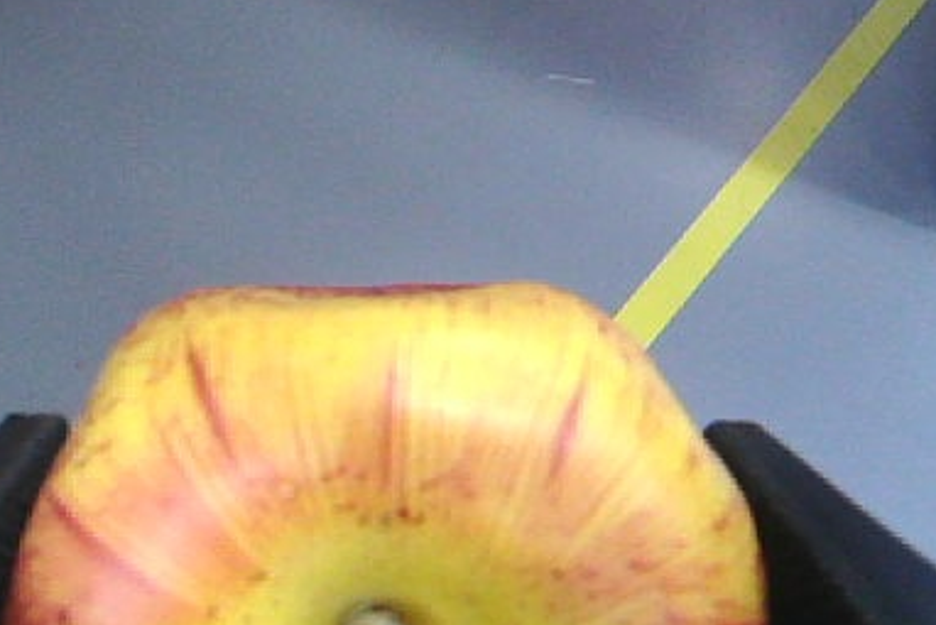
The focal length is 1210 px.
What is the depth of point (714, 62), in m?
1.671
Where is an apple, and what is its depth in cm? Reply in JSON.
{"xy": [395, 560], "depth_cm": 9.5}
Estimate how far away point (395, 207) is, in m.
1.627
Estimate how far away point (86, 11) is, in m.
2.129
